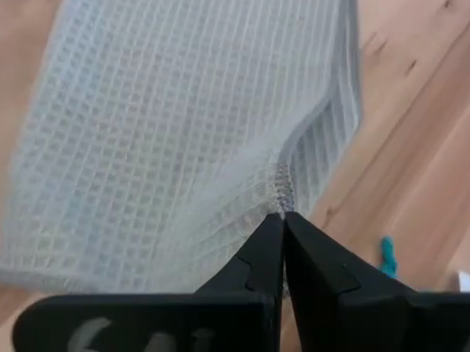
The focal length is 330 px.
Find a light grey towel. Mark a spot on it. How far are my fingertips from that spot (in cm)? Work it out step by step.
Where the fingertips would meet: pixel (281, 228), depth ≈ 11.0 cm
Light grey towel: pixel (193, 117), depth ≈ 20.6 cm
Forward = object depth - fingertip depth = 20.6 - 11.0 = 9.6 cm
Right of the fingertips ≈ -4.5 cm
Down from the fingertips ≈ -5.2 cm
Straight-line distance = sqrt(forward^2 + right^2 + down^2) = sqrt(9.6^2 + (-4.5)^2 + (-5.2)^2) = 11.8 cm
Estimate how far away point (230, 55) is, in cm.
22.2
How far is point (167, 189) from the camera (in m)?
0.19
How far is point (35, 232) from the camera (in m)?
0.17
